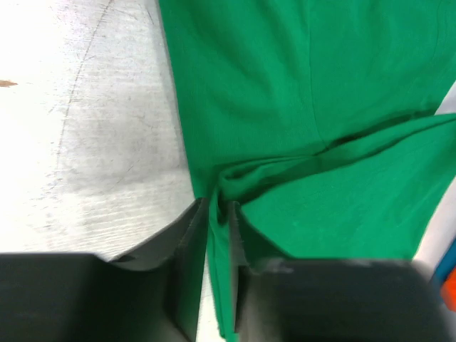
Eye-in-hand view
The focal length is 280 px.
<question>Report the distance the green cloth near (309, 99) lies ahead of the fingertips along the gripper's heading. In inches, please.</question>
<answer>3</answer>
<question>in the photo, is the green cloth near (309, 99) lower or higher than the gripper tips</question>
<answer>higher</answer>
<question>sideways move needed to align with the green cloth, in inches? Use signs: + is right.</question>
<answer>2</answer>
